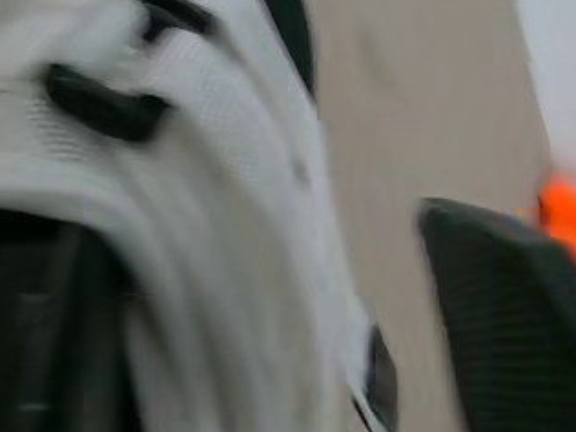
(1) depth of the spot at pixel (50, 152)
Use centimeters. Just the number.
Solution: 8.8
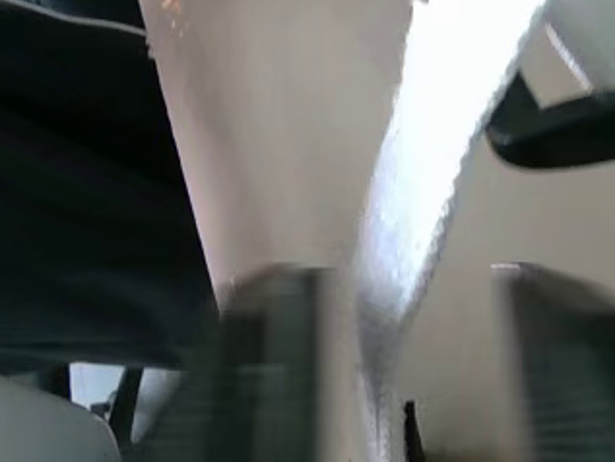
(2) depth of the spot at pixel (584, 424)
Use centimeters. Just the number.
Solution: 7.0
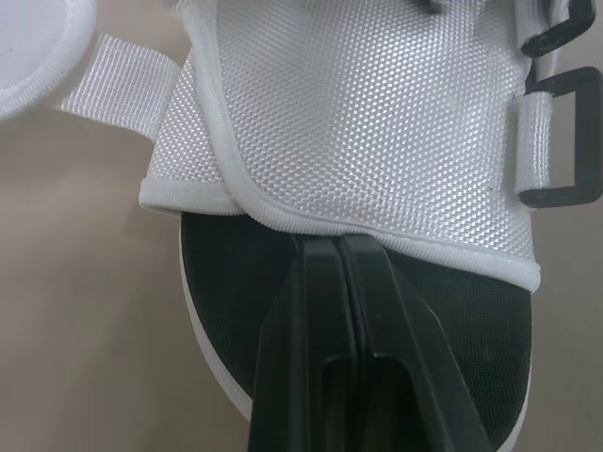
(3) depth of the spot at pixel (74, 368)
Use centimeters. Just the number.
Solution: 9.7
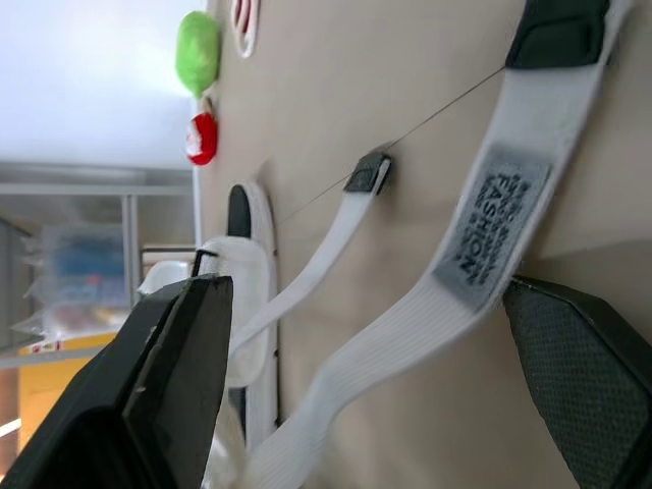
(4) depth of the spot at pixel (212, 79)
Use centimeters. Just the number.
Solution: 52.8
